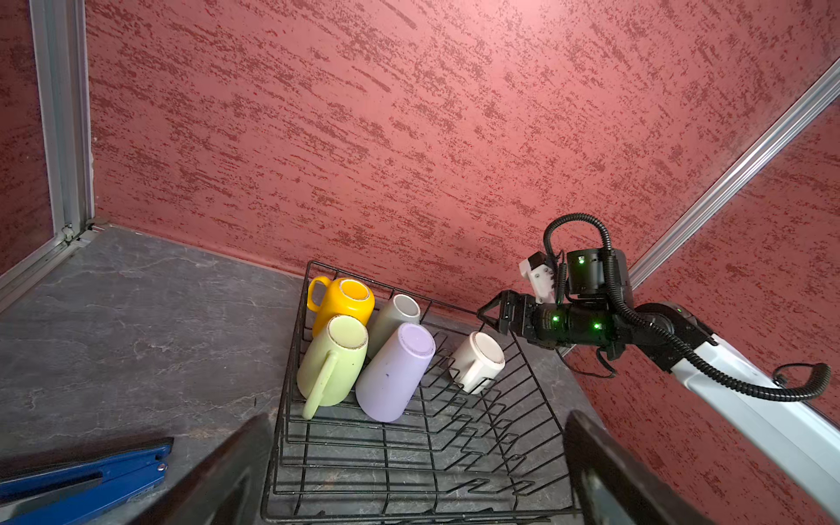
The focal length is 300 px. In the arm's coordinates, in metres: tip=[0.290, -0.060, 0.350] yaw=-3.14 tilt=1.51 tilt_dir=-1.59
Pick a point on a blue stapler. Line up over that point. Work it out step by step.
Blue stapler: pixel (65, 493)
Spot straight below the gripper: below the picture
Gap right in the picture ≈ -0.170 m
Gap up in the picture ≈ 0.071 m
Picture right, in the arm's axes = (cos(yaw), sin(yaw)) = (cos(-3.14), sin(-3.14)) = (-1.000, -0.002)
Picture up, in the arm's axes = (-sin(yaw), cos(yaw)) = (0.002, -1.000)
Move = gap right × picture right + gap up × picture up = -0.170 × (-1.000, -0.002) + 0.071 × (0.002, -1.000) = (0.170, -0.071) m
Goal = tip + move = (0.290, -0.060) + (0.170, -0.071) = (0.460, -0.131) m
Distance to move = √(0.170² + (-0.071)²) = 0.184 m
Lined up to begin with (within 0.02 m)? 0.184 ≥ 0.02, so no
